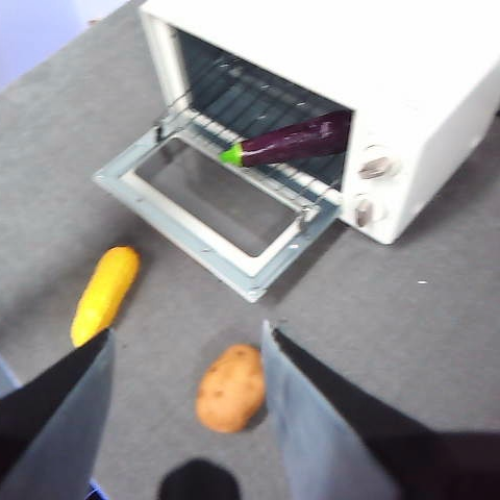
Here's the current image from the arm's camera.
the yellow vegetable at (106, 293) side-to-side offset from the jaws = 0.100 metres to the left.
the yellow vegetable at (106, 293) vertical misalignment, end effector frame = 0.177 metres down.
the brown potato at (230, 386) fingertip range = 0.343 metres.
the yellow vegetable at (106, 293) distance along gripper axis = 0.381 metres.
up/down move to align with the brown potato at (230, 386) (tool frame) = 0.219 metres down.
